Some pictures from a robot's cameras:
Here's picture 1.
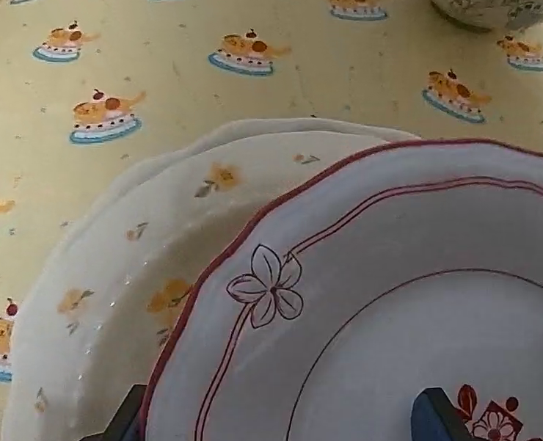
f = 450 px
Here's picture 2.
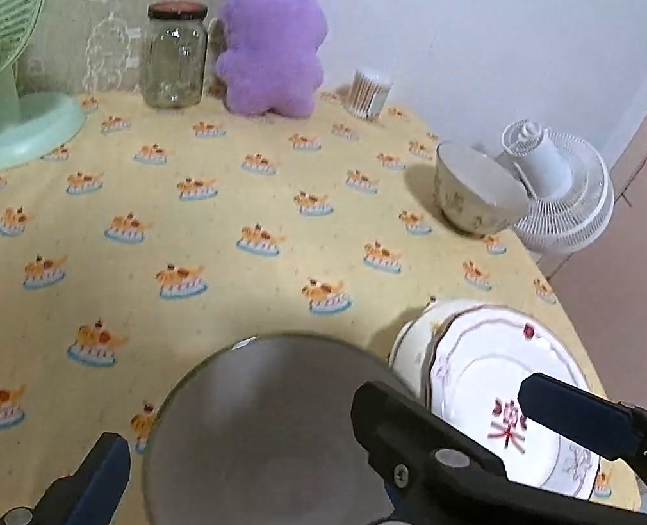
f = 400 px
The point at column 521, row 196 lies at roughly 0.437 m from the camera.
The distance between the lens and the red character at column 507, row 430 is 0.259 m.
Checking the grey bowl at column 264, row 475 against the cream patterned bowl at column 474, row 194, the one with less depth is the grey bowl.
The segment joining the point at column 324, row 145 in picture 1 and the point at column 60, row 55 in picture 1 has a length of 0.184 m.
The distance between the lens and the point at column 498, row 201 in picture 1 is 0.120 m.
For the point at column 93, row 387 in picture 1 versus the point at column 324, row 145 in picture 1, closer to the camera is the point at column 93, row 387 in picture 1.
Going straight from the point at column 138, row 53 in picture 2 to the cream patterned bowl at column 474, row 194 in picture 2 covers 0.475 m.
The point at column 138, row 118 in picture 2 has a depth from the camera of 0.435 m.
